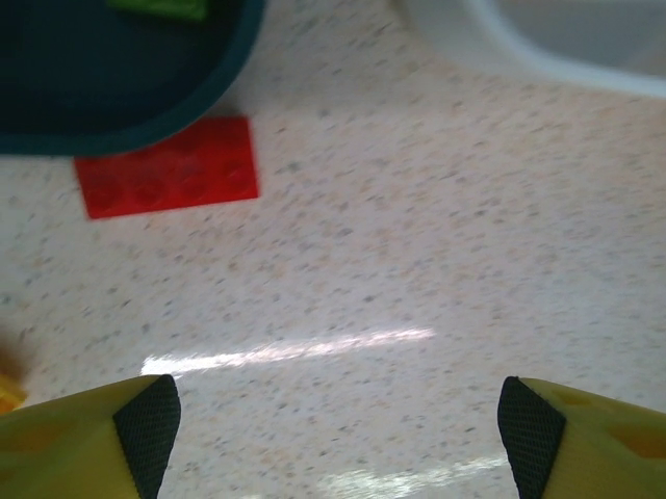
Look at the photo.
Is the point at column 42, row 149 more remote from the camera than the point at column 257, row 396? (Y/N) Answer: N.
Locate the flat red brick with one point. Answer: column 167, row 183
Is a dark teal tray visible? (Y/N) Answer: Y.
